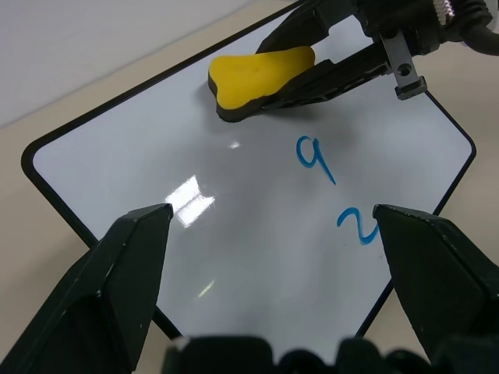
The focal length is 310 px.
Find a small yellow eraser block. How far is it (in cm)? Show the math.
Location: (243, 78)
Opposite edges: (260, 53), (265, 96)
Size in the image = sqrt((265 - 260)^2 + (96 - 53)^2) = 43 px
Actual size ≈ 2.7 cm
Depth = focal length * actual size / size in the image = 310 * 2.7 / 43 = 19.5 cm
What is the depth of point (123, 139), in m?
0.164
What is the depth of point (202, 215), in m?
0.168
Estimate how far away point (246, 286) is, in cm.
16.6
